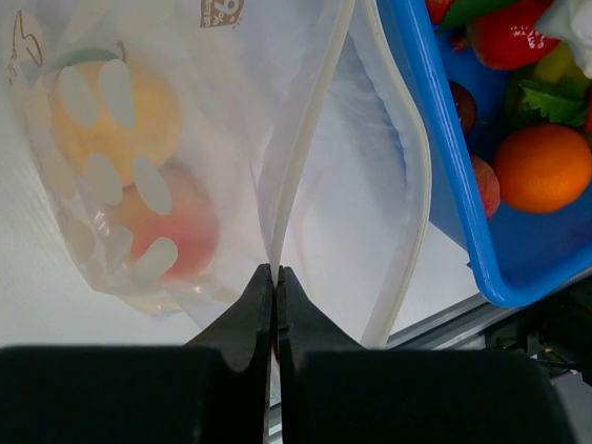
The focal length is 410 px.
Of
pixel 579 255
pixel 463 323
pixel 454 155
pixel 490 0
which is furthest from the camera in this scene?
pixel 463 323

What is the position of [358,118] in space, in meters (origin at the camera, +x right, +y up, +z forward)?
(0.053, 0.089, 0.354)

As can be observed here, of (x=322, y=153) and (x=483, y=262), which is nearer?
(x=483, y=262)

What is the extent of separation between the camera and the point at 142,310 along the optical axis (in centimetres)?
34.4

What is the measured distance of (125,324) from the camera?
13.58 inches

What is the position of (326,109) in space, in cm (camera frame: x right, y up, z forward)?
(2.5, 9.4, 34.4)

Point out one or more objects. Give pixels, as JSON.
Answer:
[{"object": "zip-top bag", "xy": [135, 143]}]

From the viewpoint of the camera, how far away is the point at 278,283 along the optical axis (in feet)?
0.402

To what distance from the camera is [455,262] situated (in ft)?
1.459

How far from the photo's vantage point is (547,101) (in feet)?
1.115

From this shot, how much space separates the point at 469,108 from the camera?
1.073 ft

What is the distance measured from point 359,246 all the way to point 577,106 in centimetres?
21.7

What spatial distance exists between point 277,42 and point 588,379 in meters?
0.476

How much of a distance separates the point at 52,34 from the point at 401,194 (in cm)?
30.9

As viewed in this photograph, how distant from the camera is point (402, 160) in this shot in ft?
1.248

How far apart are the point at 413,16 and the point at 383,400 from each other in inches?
8.87

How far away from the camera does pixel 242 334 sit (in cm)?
8.4

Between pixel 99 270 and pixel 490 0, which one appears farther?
pixel 99 270
